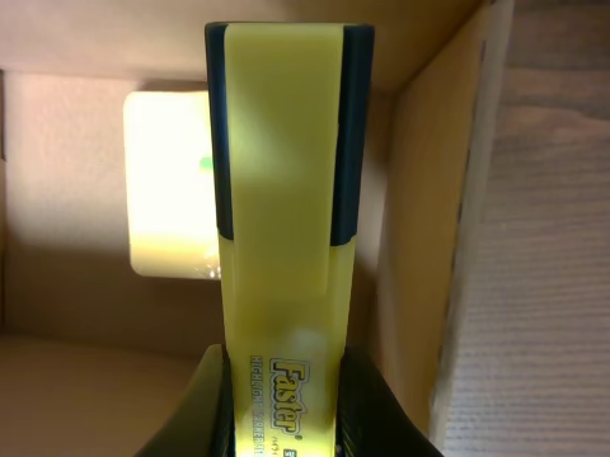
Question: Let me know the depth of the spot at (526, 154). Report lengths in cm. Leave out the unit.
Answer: 17.8

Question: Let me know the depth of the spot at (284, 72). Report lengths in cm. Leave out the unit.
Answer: 6.1

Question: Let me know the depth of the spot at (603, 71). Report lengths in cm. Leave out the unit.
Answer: 17.2

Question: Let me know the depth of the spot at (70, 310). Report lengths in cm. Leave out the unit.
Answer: 19.6

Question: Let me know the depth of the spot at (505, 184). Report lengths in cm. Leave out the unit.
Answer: 18.0

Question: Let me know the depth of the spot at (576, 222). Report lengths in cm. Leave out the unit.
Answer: 18.0

